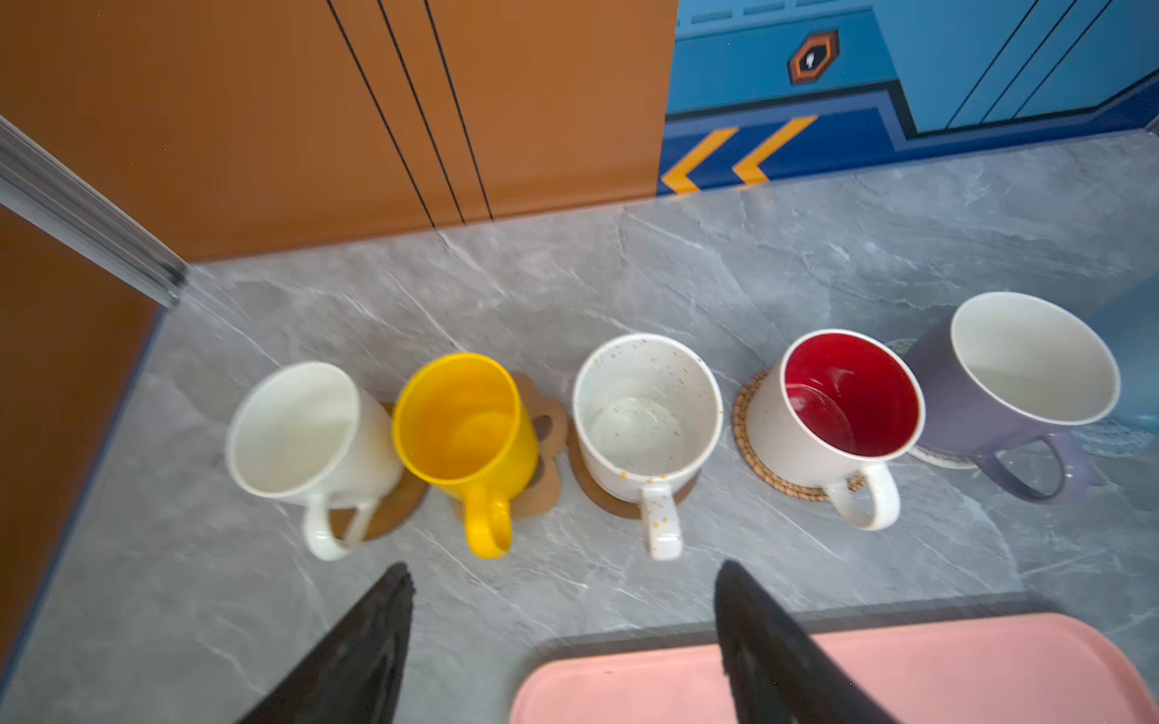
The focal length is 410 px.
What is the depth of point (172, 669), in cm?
30.2
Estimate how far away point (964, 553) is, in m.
0.288
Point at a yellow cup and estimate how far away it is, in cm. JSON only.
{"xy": [477, 415], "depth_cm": 34.6}
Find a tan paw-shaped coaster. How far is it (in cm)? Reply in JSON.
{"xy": [537, 499], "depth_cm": 32.7}
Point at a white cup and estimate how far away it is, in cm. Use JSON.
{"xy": [299, 411], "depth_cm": 29.6}
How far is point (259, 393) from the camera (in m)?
0.267
